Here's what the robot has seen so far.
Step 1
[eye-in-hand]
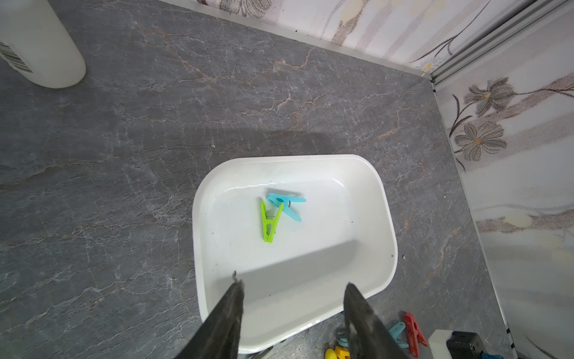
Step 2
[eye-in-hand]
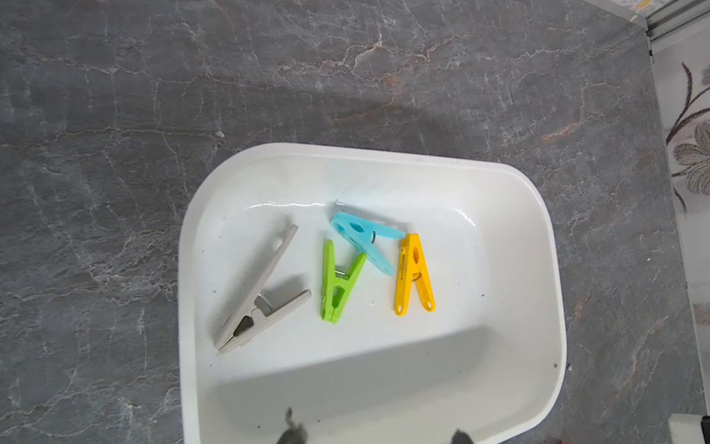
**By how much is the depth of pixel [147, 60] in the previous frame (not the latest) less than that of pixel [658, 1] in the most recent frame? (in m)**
0.304 m

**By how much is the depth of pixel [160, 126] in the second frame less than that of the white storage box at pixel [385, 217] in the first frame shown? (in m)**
0.055 m

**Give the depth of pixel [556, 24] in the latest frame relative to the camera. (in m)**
about 0.423 m

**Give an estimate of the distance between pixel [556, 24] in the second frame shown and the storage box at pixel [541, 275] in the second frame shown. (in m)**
about 0.310 m

